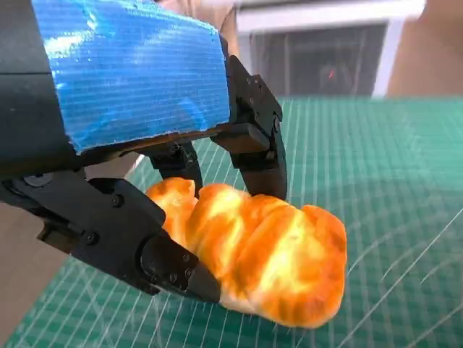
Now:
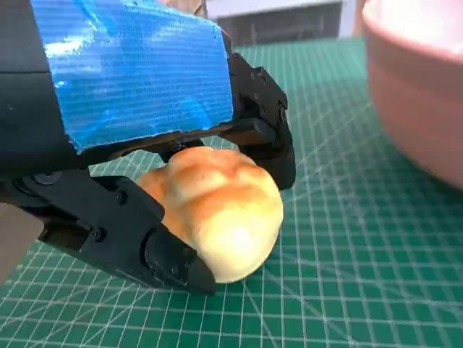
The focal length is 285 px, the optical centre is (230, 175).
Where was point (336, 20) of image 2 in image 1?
[379, 39]
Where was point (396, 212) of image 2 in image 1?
out of view
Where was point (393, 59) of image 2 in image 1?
out of view
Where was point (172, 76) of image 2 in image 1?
moved
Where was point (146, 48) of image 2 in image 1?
moved
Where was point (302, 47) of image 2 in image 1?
[339, 109]
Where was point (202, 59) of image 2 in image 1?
moved
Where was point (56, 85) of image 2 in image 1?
on the gripper
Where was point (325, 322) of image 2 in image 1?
out of view
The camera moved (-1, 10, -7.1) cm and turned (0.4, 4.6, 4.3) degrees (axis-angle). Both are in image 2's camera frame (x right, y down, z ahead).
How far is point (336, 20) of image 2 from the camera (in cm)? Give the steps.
Same point in image 1: (379, 39)
Lens distortion: small
Without the rotation = (379, 39) rotated by (-0.4, -4.6, -4.3) degrees = (341, 37)
Shift in y = 37 - 20 = 17 px
Pixels from centre = 37 - 175 = -138 px
Depth = (focal length × move down - pixels from centre × move ahead) / shift = (285 × 10 - (-138) × (-7.1)) / 17 = (2850 - 979.8) / 17 = 1870.2 / 17 = 110.0 cm
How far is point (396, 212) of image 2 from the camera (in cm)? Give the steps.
Same point in image 1: out of view, so can't triangulate
Depth by eye ≈ 17.0 cm
